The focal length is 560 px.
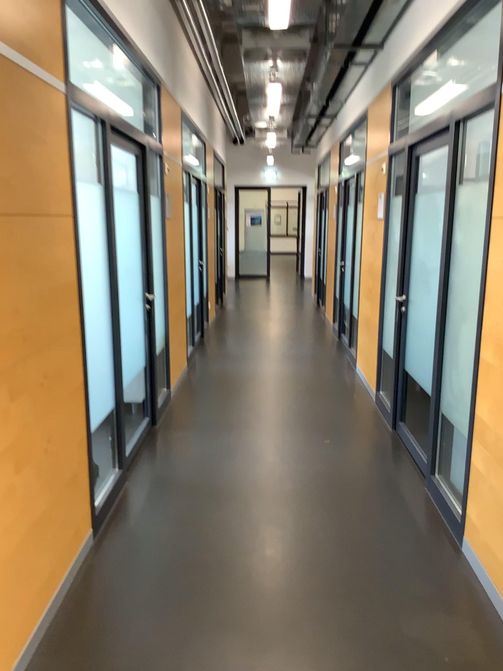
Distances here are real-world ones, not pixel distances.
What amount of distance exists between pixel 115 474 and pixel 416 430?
2174 millimetres

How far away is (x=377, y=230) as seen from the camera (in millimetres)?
4738

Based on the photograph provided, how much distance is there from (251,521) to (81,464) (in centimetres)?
94

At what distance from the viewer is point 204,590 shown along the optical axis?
2.38 m

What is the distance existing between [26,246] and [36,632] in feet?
4.69

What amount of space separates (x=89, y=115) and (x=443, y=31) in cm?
199

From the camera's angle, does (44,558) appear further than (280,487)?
No

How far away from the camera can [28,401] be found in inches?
77.8

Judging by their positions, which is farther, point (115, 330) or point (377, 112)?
point (377, 112)

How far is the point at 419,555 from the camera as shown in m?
2.62

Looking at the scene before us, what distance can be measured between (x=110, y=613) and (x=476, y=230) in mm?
2381

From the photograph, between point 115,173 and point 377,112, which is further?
point 377,112

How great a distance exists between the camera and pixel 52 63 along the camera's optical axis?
86.2 inches

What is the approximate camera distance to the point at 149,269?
13.7ft

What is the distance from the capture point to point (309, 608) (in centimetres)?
227

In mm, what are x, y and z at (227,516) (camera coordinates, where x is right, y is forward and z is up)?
(-120, 2967, -1004)

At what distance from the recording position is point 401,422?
14.1 ft

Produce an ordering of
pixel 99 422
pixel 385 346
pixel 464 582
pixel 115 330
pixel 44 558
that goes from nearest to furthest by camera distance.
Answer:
pixel 44 558
pixel 464 582
pixel 115 330
pixel 99 422
pixel 385 346

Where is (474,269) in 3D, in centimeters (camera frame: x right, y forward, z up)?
(112, 278, 29)

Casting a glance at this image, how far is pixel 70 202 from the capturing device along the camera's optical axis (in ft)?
7.87

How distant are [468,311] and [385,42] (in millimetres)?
2757

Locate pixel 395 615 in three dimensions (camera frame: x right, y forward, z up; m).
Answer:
(0.58, 2.23, -1.16)

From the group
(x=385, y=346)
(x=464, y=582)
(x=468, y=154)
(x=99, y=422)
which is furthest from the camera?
(x=385, y=346)
